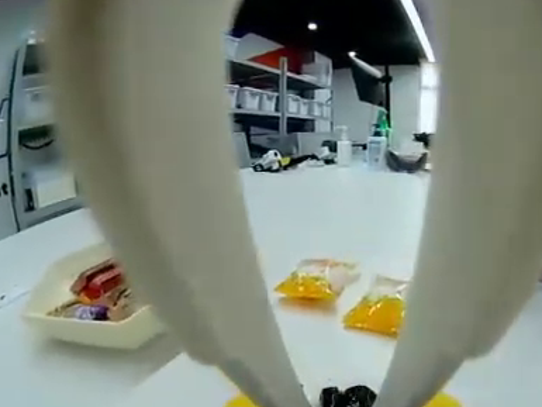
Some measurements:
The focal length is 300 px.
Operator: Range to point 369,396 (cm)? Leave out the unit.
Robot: 10.2
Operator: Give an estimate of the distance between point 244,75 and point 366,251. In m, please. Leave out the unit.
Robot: 3.418
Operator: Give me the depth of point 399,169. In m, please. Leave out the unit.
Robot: 1.066
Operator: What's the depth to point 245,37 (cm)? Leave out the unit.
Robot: 357.5
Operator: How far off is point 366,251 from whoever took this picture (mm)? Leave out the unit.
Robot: 304
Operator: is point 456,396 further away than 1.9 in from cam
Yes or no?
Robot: Yes
